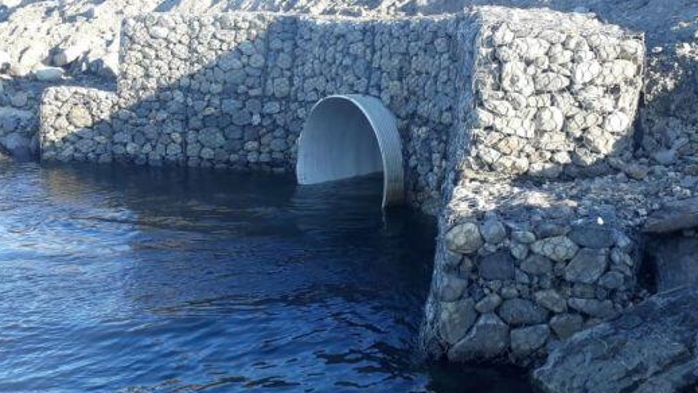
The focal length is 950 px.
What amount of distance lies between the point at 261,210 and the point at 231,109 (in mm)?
3197

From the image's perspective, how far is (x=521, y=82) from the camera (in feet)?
32.1

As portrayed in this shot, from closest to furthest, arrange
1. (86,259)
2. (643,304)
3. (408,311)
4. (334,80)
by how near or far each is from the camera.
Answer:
(643,304), (408,311), (86,259), (334,80)

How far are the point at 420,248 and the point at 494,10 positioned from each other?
3.12 meters

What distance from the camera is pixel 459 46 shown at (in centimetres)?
1189

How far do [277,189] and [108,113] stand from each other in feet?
13.2

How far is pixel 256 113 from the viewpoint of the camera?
16191mm

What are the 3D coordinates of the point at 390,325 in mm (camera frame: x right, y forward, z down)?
(408, 9372, 1262)

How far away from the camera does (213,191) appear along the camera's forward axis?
14.9 metres

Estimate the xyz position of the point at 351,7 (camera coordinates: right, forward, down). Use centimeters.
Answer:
(5, 1849, -371)

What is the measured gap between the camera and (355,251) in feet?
38.5

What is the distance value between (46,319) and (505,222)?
185 inches

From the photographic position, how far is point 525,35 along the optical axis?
32.3 feet

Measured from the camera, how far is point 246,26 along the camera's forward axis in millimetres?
16174

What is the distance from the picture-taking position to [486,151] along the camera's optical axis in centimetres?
980

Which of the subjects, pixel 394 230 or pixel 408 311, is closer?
pixel 408 311

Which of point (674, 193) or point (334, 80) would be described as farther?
point (334, 80)

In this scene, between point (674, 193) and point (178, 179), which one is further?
point (178, 179)

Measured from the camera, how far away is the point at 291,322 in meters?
9.50

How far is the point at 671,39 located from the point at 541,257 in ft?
14.2

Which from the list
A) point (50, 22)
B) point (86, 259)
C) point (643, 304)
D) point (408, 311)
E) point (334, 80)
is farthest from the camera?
point (50, 22)

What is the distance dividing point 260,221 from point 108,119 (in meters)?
5.26

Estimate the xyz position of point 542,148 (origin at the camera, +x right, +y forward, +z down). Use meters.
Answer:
(1.98, 9.76, -0.49)
